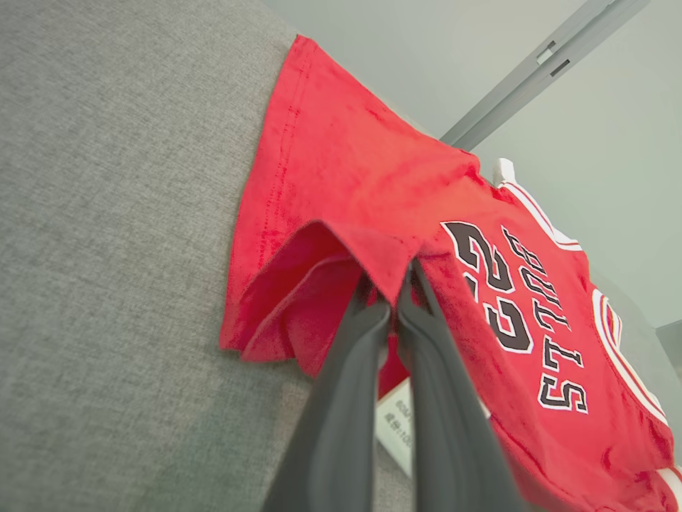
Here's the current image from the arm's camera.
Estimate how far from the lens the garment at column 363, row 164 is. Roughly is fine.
9 inches
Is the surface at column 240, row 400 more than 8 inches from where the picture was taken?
No
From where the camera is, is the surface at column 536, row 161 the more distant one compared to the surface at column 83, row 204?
Yes
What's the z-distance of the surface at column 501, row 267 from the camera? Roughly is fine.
10 inches
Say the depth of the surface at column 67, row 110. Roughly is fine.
6 inches
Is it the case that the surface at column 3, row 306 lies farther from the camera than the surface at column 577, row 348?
No
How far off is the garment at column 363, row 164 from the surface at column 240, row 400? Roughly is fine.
7 inches
